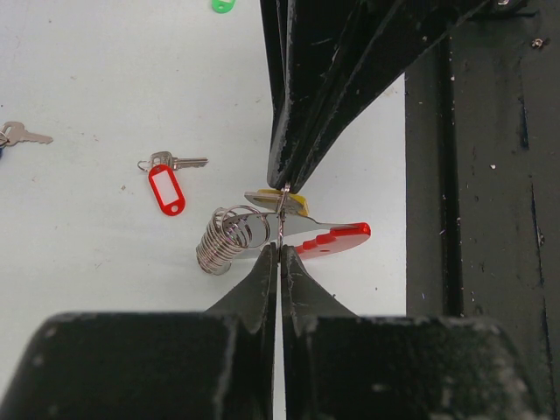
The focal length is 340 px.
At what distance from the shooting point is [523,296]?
10.31 inches

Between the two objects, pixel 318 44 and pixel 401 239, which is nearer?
pixel 318 44

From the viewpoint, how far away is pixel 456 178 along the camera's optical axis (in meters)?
0.29

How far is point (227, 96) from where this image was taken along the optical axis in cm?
32.4

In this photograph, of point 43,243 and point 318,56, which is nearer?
point 318,56

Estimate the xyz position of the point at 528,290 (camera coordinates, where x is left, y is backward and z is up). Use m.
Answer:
(-0.191, -0.263, -0.061)

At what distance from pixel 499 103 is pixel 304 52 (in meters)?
0.29

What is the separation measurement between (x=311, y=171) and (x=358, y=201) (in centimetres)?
17.4

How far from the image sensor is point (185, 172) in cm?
30.6

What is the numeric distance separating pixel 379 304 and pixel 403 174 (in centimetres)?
11.3

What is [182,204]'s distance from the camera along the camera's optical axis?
0.30 metres

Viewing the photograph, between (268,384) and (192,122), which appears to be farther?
(192,122)

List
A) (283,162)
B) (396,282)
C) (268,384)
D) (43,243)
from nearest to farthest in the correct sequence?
1. (268,384)
2. (283,162)
3. (396,282)
4. (43,243)

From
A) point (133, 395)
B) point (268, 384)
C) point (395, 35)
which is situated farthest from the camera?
point (395, 35)

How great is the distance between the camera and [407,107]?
0.32 meters

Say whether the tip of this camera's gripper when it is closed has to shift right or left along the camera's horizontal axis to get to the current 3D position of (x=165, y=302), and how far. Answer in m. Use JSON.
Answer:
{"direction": "left", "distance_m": 0.094}

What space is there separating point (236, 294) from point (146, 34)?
0.35 meters

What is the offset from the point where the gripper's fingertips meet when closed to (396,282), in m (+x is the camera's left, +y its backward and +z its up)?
(-0.093, -0.123, -0.038)

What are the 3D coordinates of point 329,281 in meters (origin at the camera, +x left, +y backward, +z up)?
(-0.037, -0.275, -0.055)

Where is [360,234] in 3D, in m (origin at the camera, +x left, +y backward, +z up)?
(-0.040, -0.178, -0.012)

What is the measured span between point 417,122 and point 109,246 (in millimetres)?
295

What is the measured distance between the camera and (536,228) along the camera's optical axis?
275 mm

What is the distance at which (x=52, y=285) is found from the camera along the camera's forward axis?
28.6 cm

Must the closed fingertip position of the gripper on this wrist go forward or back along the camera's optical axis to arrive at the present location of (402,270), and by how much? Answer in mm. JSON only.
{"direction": "forward", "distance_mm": 125}

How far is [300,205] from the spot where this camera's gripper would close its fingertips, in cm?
2.3

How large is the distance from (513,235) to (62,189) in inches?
15.37

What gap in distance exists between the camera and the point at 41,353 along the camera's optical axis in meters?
0.03
